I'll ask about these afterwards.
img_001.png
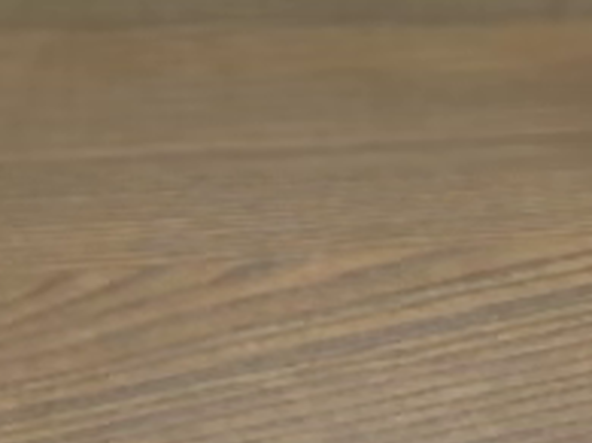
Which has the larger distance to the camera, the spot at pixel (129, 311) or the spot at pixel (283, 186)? The more distant is the spot at pixel (283, 186).
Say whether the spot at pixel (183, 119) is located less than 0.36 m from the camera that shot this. no
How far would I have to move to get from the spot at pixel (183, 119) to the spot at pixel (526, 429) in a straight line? roughly 0.247 m
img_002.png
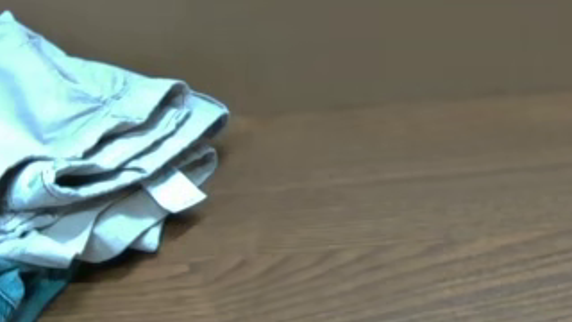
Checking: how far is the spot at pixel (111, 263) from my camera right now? Around 0.416 m.
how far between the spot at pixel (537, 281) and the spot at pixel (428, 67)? Around 0.300 m, point to point.
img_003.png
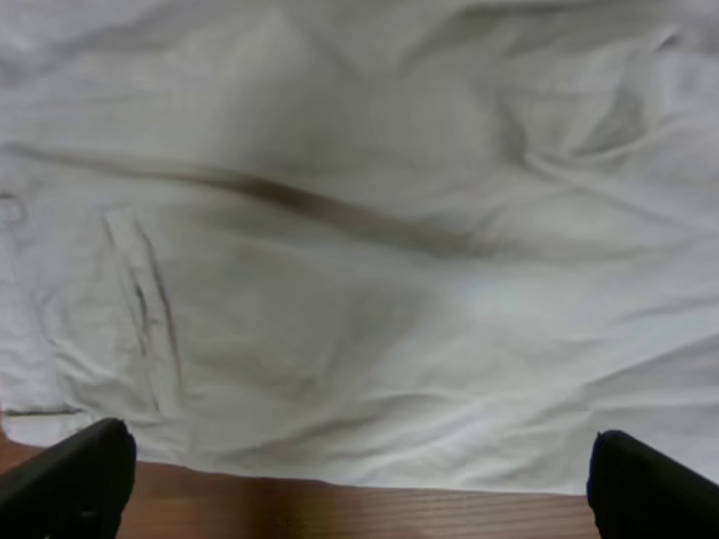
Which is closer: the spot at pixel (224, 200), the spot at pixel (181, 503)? The spot at pixel (224, 200), by the look of it.
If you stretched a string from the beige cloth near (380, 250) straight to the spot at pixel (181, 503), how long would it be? Best guess: 0.243 m.
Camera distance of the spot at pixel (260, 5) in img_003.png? About 0.236 m.
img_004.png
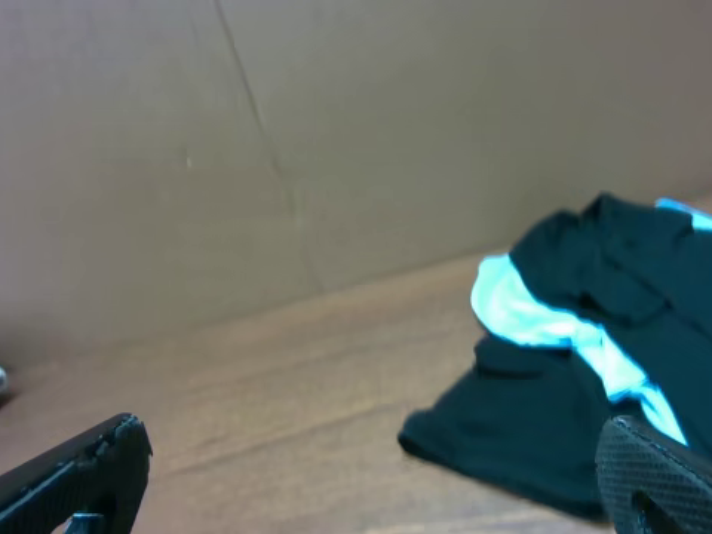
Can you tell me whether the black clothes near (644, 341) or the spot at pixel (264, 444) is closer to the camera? The black clothes near (644, 341) are closer.
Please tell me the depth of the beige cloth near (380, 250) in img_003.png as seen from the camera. Depth: 0.281 m.
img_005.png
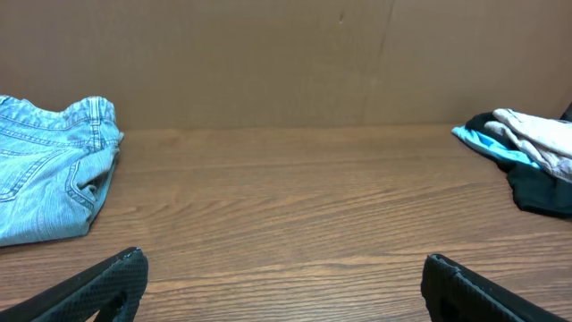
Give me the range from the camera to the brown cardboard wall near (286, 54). Maybe 0.552 m.
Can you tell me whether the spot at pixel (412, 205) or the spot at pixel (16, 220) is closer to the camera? I'd say the spot at pixel (16, 220).
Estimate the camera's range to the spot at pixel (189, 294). It's 0.271 m away.
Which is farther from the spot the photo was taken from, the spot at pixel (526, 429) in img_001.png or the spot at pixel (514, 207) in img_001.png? The more distant is the spot at pixel (514, 207) in img_001.png.
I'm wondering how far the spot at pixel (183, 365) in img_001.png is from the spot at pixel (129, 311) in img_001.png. I'd say 0.037 m.
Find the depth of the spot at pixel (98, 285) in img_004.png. The spot at pixel (98, 285) in img_004.png sits about 0.665 m away.
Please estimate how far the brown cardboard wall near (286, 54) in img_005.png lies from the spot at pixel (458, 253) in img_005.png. I get 0.430 m.
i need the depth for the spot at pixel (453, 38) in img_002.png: It's about 0.578 m away.
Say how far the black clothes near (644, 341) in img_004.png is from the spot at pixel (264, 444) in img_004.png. It's about 0.308 m.
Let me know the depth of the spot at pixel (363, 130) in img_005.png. I'd estimate 0.653 m.
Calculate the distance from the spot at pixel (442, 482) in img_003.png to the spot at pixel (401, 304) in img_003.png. It's about 0.125 m.
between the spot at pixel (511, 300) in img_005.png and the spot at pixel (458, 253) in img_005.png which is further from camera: It's the spot at pixel (458, 253) in img_005.png.
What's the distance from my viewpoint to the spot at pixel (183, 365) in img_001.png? 0.361 m, roughly.
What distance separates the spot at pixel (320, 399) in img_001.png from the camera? 0.351 m from the camera.
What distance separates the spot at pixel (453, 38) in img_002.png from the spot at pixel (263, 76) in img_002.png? Best guess: 0.196 m.
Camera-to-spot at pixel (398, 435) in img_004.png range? I'd estimate 0.352 m.
